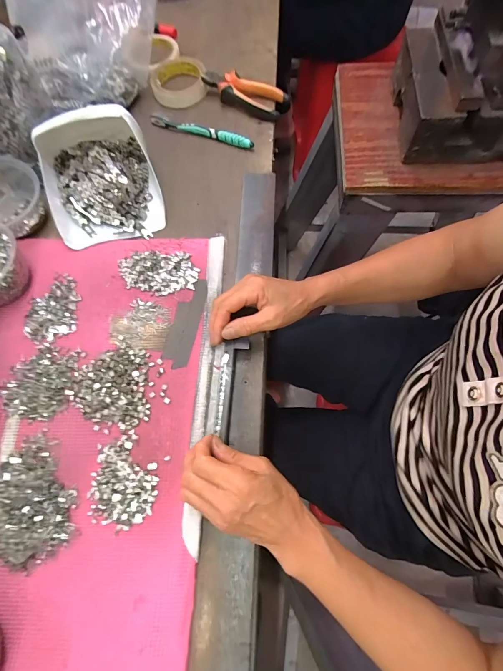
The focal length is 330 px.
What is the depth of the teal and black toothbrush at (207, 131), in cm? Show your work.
Edges: (150, 117), (254, 145)
Real span across the view: about 17.5 cm
Apparent span = sqrt((254 - 150)^2 + (145 - 117)^2) = 108 px
Depth = focal length * real span / apparent span = 330 * 17.5 / 108 = 53.5 cm
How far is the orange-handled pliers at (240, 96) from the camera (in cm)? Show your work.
Edges: (201, 77), (290, 109)
Real span across the view: about 15.7 cm
Apparent span = sqrt((290 - 201)^2 + (109 - 77)^2) = 95 px
Depth = focal length * real span / apparent span = 330 * 15.7 / 95 = 54.5 cm
